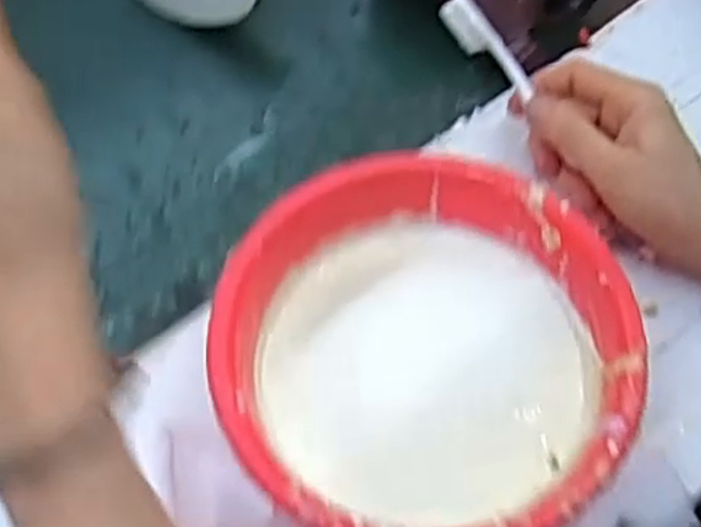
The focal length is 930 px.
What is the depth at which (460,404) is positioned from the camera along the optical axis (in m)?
0.46

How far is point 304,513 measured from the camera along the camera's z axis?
1.262ft

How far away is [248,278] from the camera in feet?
1.42

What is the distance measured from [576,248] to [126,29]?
1.171 ft

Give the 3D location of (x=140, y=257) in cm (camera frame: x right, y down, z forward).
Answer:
(-12.5, -0.4, 57.6)

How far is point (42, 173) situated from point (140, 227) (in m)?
0.28

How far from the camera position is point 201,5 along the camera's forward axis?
0.62 m

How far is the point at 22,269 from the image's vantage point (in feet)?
0.96

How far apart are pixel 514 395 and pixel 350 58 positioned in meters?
0.28

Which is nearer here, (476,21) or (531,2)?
(476,21)

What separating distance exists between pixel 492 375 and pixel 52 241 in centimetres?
23.7

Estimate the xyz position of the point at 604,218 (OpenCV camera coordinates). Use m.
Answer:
(0.143, -0.025, 0.510)

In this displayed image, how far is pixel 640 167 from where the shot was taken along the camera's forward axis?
483 millimetres

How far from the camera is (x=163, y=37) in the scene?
0.64 metres

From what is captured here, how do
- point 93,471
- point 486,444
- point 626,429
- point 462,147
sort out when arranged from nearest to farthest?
1. point 93,471
2. point 626,429
3. point 486,444
4. point 462,147

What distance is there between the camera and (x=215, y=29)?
2.071 feet

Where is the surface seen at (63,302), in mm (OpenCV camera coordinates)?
(-88, 12, 300)

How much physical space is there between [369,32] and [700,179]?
0.27 metres

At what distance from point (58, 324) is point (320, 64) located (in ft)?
1.22

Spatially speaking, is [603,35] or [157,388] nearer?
[157,388]

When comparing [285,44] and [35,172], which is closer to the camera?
[35,172]

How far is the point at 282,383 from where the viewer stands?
461 mm

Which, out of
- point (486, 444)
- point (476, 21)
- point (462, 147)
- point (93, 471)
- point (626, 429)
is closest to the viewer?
point (93, 471)
